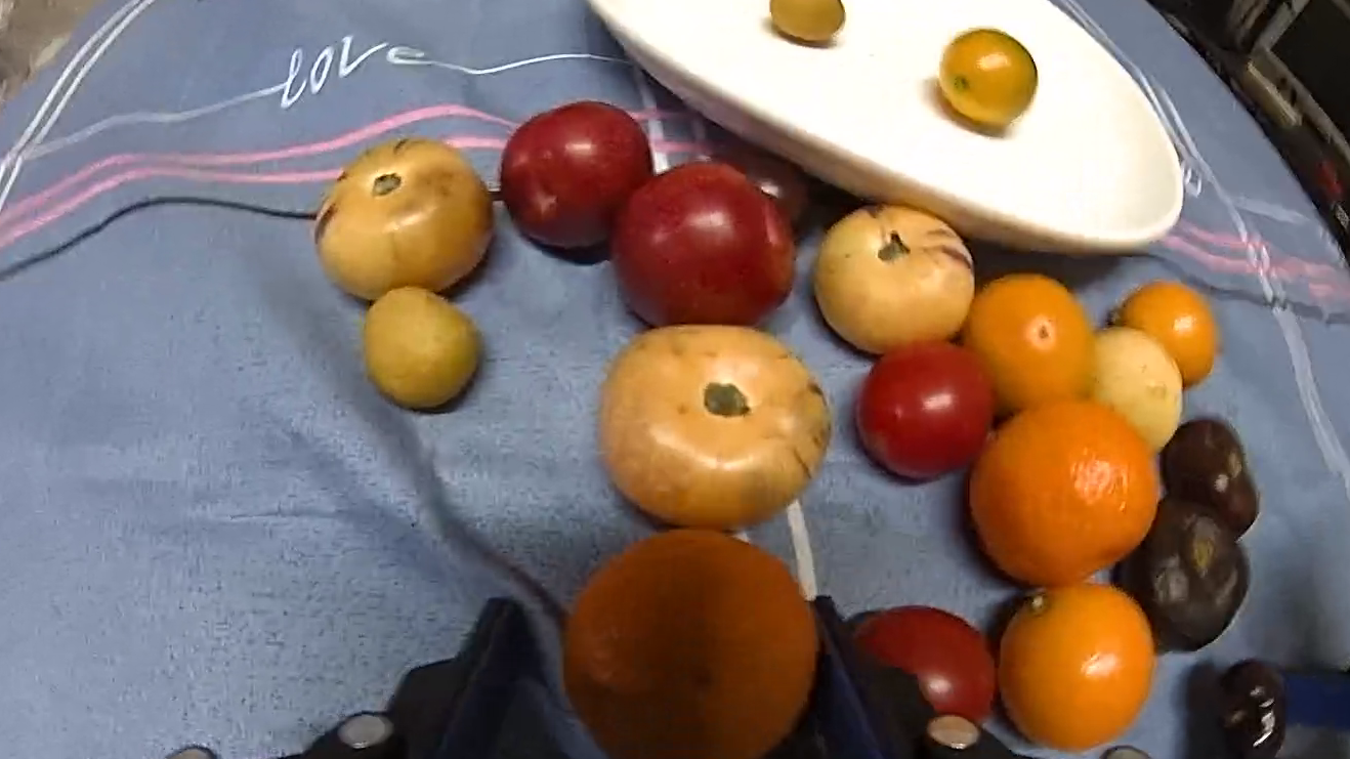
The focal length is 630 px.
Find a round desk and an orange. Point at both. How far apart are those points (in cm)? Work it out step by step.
Round desk: at (145, 517), depth ~ 11.6 cm
Orange: at (688, 650), depth ~ 9.1 cm
Offset in the image plane ~ 13.0 cm
Depth offset = 11.6 - 9.1 = 2.5 cm
Distance = sqrt(offset in the image plane**2 + depth offset**2) = sqrt(13.0**2 + 2.5**2) = 13.2 cm
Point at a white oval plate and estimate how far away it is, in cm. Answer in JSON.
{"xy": [883, 138], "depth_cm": 17.9}
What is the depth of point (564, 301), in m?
0.152
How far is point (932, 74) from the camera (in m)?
0.203
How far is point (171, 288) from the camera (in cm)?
13.6
